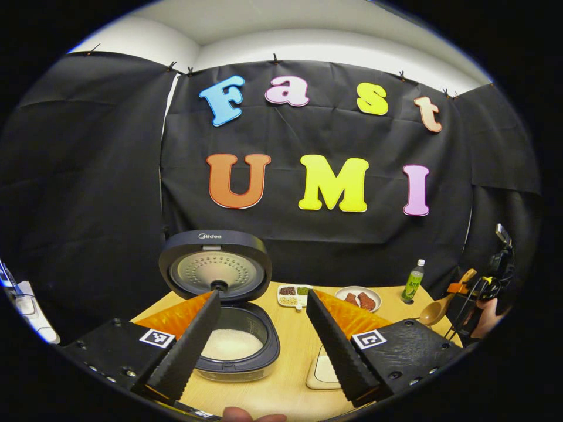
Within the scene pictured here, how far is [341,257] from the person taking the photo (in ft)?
2.889

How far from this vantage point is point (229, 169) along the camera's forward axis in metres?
0.892

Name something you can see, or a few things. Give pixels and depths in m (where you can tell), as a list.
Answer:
- rice cooker (239, 346): 0.337 m
- bottle (413, 281): 0.547 m
- pale flat tray (323, 373)
- small divided dish (295, 295): 0.675 m
- white plate (359, 298): 0.629 m
- worktop (295, 351): 0.378 m

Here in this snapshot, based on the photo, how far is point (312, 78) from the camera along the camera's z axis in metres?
0.764

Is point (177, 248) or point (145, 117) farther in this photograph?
point (145, 117)

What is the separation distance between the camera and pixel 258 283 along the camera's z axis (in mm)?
392

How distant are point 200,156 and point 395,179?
99.5 centimetres

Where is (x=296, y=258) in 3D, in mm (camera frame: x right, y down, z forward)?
(77, 273, 913)

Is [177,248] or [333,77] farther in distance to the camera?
[333,77]

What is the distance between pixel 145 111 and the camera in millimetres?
661

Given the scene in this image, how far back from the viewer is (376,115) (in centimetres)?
75.6

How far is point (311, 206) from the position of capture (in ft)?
2.914

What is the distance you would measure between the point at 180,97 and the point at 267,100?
550 millimetres

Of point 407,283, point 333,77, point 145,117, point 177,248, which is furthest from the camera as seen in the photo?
point 333,77

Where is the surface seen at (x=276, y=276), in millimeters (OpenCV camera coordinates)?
(-24, 393, 935)

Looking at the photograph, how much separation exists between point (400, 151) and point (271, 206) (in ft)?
2.372

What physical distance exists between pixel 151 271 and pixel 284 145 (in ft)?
3.441

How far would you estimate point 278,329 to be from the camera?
1.566 feet
